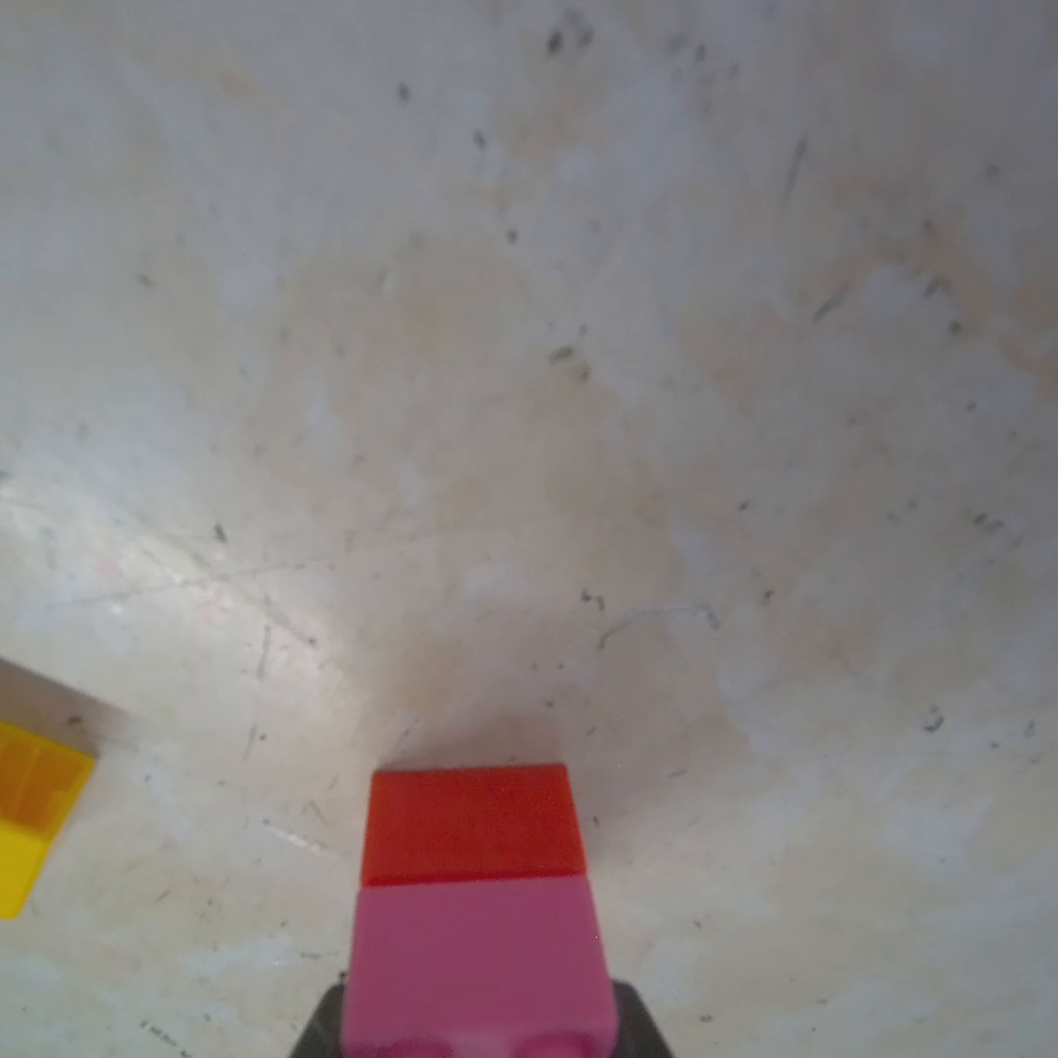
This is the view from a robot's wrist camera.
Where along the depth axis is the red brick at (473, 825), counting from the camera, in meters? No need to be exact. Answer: 0.10 meters
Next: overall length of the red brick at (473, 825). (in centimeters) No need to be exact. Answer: 3 centimeters
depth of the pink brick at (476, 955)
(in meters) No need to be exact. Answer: 0.08 meters
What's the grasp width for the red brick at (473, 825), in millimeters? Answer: 16 millimeters
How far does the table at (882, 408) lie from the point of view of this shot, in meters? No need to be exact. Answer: 0.08 meters
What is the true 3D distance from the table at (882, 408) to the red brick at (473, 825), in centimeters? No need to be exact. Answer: 7 centimeters
